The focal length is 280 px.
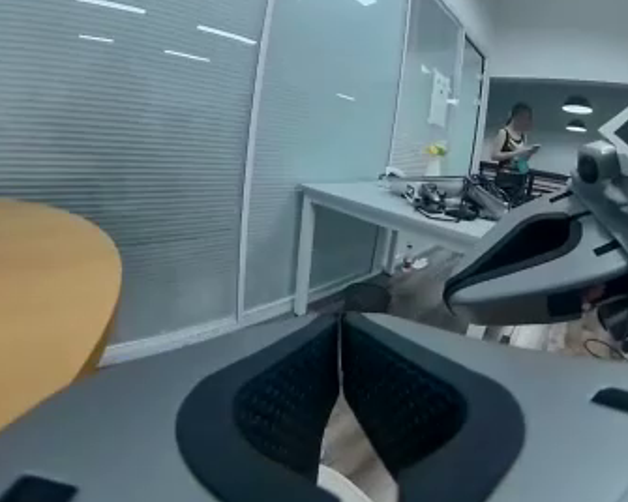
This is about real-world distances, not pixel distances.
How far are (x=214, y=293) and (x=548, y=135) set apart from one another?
774.5 centimetres

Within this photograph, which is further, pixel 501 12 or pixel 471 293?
pixel 501 12

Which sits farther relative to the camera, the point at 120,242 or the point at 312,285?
the point at 312,285

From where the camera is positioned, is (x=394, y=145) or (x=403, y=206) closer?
(x=403, y=206)

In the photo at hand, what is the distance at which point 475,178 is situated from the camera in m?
1.06

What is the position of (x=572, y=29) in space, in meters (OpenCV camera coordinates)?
(2.982, -2.371, 1.814)

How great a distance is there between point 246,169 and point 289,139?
0.842 feet

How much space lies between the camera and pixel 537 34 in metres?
2.12

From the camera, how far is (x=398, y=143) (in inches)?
71.90

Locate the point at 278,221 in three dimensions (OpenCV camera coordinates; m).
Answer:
(-0.177, -0.140, 1.401)

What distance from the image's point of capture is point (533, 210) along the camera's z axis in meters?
0.17

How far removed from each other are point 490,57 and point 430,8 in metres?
1.73

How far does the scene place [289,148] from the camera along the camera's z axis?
127.1cm

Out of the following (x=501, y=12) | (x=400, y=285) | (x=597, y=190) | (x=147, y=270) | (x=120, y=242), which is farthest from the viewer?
(x=501, y=12)

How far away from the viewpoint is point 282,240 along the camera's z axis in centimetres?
146.2

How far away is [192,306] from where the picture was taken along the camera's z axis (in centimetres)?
126.5

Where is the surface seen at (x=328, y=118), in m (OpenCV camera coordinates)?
(0.071, -0.677, 1.350)

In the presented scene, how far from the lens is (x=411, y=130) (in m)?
1.88

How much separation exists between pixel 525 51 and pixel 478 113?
100.9 cm

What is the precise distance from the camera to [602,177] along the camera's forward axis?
4.42 inches

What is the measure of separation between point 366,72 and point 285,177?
31.54 inches

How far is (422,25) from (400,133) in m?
0.89

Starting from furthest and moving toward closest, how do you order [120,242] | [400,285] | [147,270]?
[400,285], [147,270], [120,242]
